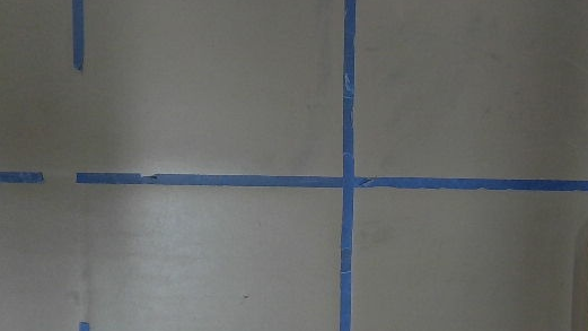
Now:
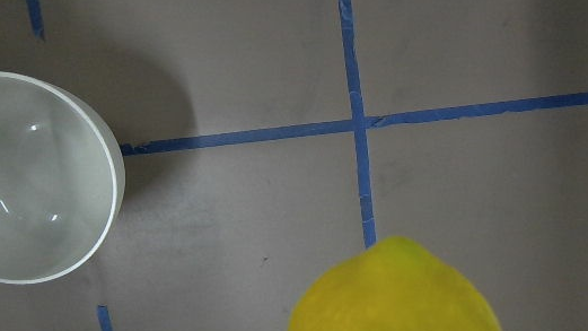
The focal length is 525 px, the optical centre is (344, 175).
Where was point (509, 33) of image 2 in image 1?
[489, 119]
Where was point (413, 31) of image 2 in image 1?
[406, 107]
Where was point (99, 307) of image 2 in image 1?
[82, 324]
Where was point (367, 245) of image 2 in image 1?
[342, 295]
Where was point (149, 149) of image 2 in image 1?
[156, 181]
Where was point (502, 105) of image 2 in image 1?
[478, 182]
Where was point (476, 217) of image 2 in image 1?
[446, 282]
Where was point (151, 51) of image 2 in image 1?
[174, 94]
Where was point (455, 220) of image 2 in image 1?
[426, 283]
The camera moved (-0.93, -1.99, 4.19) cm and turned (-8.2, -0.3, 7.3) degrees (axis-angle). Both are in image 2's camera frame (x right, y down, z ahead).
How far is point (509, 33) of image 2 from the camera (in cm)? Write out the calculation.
Same point in image 1: (489, 119)
Lens distortion: small
Corrected for the turn = (489, 119) rotated by (8.2, 0.3, -7.3) degrees = (483, 22)
Parallax in x = 483 − 509 = -26 px
Pixels from centre = 483 − 344 = 139 px
Depth = (focal length × move right − pixels from centre × move ahead) ÷ parallax = (525 × (-0.93) − 139 × 4.19) ÷ (-26) = (-488.25 − 582.41) ÷ (-26) = -1070.66 ÷ (-26) = 41.2 cm
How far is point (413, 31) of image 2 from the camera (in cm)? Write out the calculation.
Same point in image 1: (406, 107)
Lens distortion: small
Corrected for the turn = (406, 107) rotated by (8.2, 0.3, -7.3) degrees = (396, 21)
Parallax in x = 396 − 413 = -17 px
Pixels from centre = 396 − 344 = 52 px
Depth = (focal length × move right − pixels from centre × move ahead) ÷ parallax = (525 × (-0.93) − 52 × 4.19) ÷ (-17) = (-488.25 − 217.88) ÷ (-17) = -706.13 ÷ (-17) = 41.5 cm
